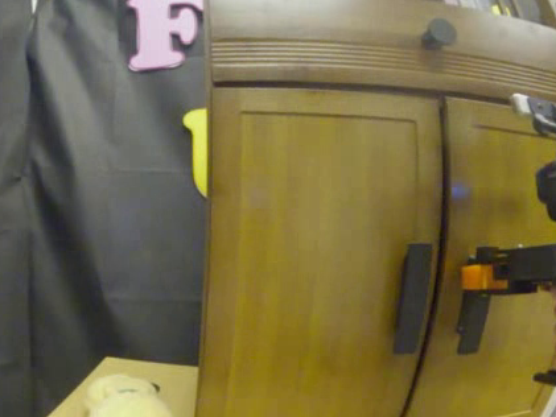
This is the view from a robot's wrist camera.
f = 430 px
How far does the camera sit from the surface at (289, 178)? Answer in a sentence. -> The camera's distance to the surface at (289, 178) comes out to 488 millimeters.
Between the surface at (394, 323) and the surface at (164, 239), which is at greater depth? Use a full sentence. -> Given the surface at (394, 323) and the surface at (164, 239), the farther one from the lens is the surface at (164, 239).
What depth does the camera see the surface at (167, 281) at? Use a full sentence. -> The distance from the camera to the surface at (167, 281) is 1115 millimeters.
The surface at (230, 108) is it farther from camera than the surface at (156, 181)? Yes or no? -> no
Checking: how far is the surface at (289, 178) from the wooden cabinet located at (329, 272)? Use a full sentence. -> The surface at (289, 178) and the wooden cabinet located at (329, 272) are 131 millimeters apart.
